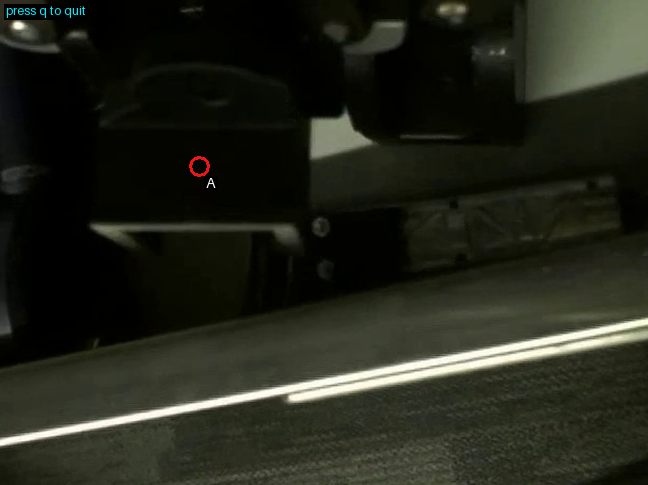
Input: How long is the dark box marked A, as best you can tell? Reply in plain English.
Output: The length of the dark box marked A is about 1.6 inches.
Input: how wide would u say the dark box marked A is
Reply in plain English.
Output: The real-world width of the dark box marked A is close to 0.8 inches.
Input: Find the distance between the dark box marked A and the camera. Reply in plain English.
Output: The distance from the camera to the dark box marked A is 6.0 inches.
